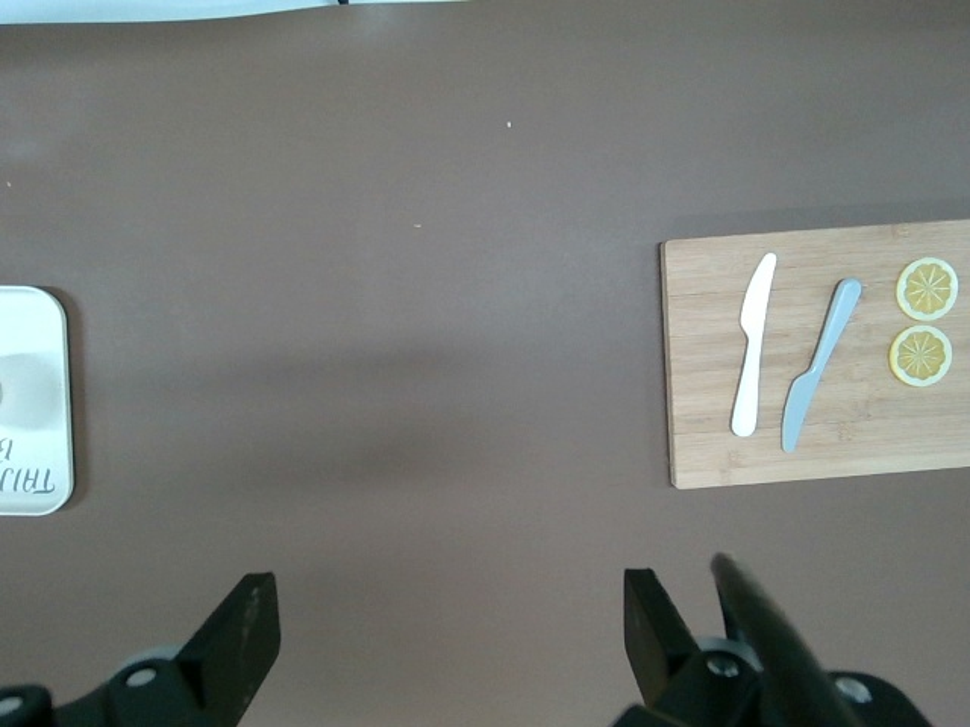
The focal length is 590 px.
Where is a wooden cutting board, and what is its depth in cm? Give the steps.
Position in the image: (870, 424)
Endpoints: (812, 230), (829, 476)
Span in pixels = √((829 − 812)² + (476 − 230)²) = 247 px
Physical span ≈ 23.8 cm
Depth = focal length × physical span ÷ span in pixels = 590 × 23.8 ÷ 247 = 56.9 cm
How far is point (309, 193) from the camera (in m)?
0.548
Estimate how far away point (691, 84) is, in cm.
54.3
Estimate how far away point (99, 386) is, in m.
0.561
